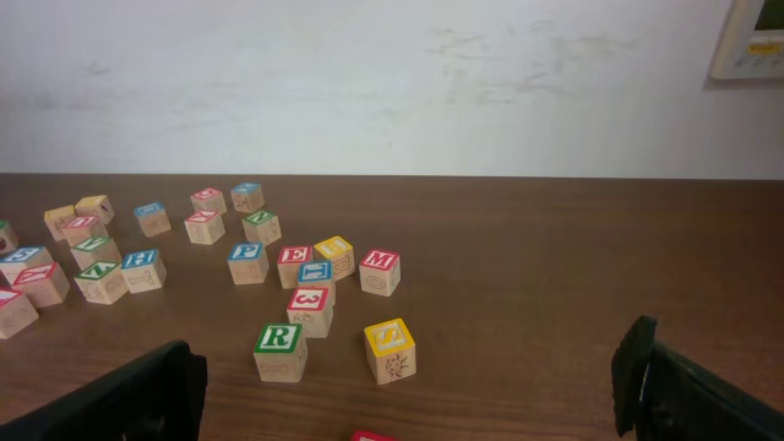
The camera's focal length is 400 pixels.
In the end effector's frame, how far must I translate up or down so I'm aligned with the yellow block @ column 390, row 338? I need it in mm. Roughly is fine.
130 mm down

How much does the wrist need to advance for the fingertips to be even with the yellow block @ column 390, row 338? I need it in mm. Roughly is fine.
158 mm

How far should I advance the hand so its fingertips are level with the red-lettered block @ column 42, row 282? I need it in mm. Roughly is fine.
246 mm

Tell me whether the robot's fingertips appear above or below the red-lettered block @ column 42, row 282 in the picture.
below

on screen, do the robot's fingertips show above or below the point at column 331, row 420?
above

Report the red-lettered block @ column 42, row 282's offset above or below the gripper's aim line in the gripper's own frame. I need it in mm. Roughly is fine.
142 mm down

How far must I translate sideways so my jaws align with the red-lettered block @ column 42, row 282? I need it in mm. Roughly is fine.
336 mm left

